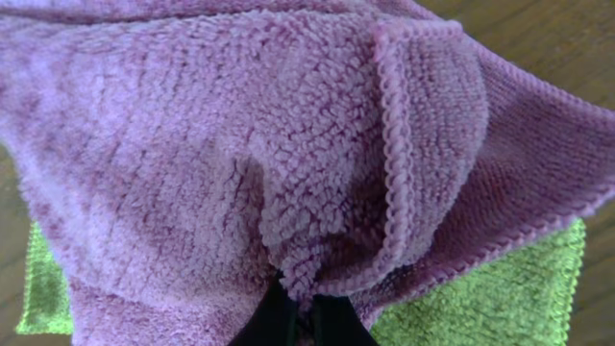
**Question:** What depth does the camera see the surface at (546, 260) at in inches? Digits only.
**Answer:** 3.7

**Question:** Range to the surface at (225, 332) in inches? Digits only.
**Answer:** 4.1

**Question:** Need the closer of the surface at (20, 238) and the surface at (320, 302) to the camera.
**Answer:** surface at (320, 302)

